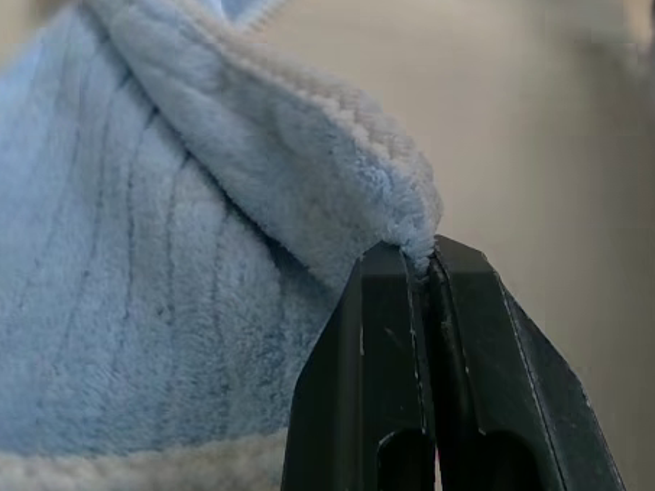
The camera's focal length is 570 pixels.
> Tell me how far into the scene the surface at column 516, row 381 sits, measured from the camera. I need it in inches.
~2.5 in
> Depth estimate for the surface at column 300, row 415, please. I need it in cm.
~6.4 cm
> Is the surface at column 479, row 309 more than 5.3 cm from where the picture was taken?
yes
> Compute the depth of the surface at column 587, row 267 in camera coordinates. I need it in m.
~0.187 m
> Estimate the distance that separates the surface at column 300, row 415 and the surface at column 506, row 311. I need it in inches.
~1.1 in
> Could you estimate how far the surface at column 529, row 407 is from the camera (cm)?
~6.1 cm
